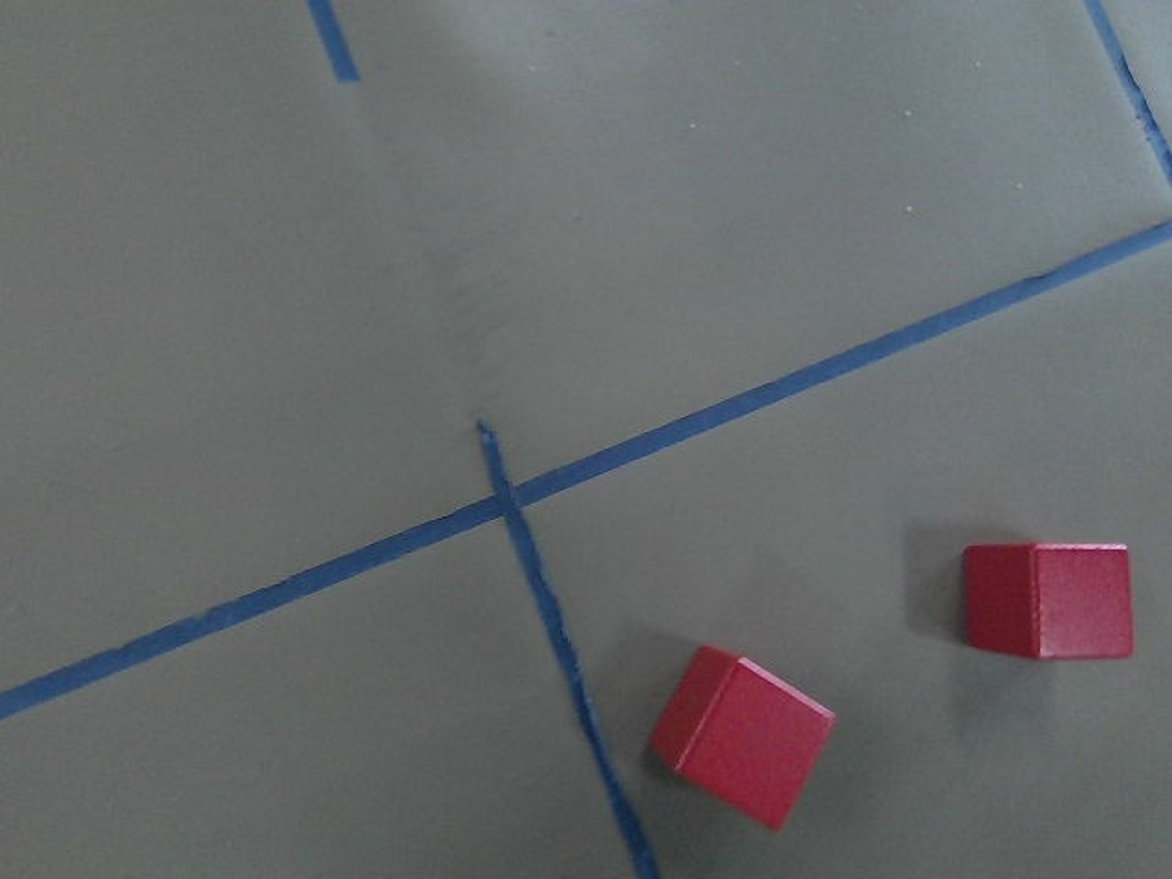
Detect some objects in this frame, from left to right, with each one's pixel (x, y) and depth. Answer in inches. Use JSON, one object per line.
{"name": "red cube", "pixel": [731, 727], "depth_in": 13.8}
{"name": "red cube", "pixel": [1035, 601], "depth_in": 15.0}

